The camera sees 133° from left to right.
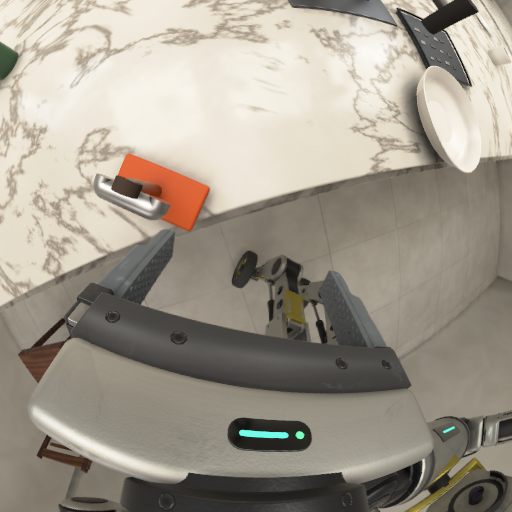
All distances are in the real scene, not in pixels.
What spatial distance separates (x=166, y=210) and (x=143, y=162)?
0.111 m

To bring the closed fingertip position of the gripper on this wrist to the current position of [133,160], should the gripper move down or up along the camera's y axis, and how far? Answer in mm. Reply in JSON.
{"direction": "up", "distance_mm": 122}

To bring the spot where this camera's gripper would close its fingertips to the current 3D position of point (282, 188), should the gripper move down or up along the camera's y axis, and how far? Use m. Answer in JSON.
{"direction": "up", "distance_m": 0.094}

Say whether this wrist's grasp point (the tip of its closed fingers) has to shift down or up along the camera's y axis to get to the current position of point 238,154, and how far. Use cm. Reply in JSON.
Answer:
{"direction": "up", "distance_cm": 13.4}

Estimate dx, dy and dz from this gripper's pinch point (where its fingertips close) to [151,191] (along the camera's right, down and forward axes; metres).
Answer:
(-0.103, -0.071, 0.049)

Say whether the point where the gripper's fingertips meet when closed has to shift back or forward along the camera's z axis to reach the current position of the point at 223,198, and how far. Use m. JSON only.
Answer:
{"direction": "forward", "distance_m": 0.119}

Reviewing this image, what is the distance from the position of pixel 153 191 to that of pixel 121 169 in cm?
7.3

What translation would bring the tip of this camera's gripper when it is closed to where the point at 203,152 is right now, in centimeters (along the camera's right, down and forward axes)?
(-6.3, -13.6, 10.0)

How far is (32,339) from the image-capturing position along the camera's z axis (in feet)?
3.772

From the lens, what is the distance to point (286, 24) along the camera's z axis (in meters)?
0.211

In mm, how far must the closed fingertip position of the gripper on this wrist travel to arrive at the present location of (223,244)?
1096

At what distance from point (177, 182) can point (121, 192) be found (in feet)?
0.340

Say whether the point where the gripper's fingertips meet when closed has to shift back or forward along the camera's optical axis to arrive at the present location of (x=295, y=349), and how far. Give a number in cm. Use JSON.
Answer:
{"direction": "back", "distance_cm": 8.9}

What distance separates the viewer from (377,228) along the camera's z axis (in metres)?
1.362

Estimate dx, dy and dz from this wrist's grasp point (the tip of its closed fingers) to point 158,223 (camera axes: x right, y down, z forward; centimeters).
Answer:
(-12.3, -4.7, 11.3)

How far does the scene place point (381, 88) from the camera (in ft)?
0.845

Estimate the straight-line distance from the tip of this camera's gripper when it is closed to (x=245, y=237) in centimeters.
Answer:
109.6

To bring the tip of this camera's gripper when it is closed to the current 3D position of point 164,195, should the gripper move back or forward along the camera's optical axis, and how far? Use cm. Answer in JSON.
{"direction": "forward", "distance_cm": 8.9}

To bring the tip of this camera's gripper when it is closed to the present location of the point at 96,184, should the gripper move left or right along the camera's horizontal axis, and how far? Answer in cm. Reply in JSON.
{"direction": "left", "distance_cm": 13.5}

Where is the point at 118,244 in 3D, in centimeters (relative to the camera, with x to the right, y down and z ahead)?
(-18.8, -1.6, 26.2)
